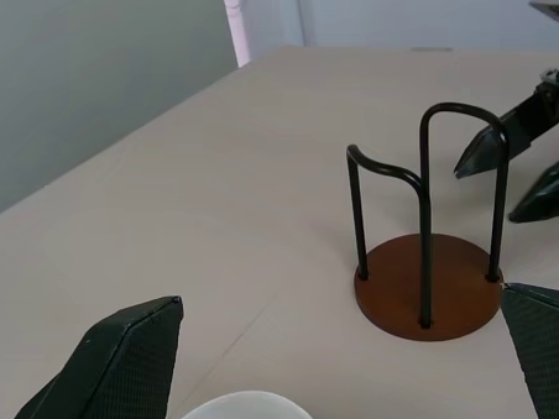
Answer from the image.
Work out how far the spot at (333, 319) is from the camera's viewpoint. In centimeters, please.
34.1
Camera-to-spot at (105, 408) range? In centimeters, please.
6.5
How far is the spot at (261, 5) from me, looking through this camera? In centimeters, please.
96.0
